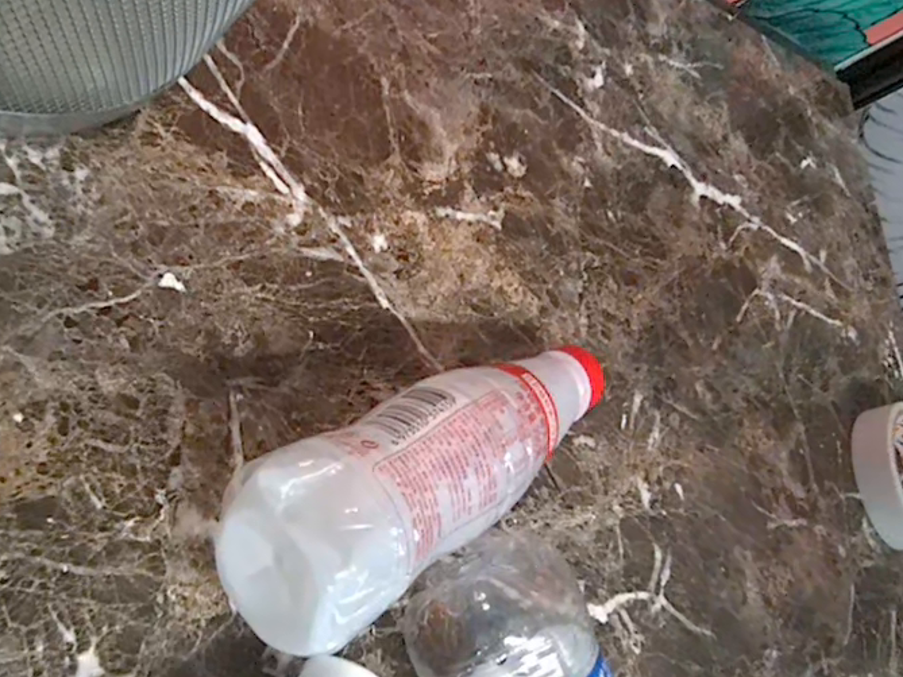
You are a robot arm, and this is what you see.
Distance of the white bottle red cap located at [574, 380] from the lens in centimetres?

Looks like 38.2 cm.

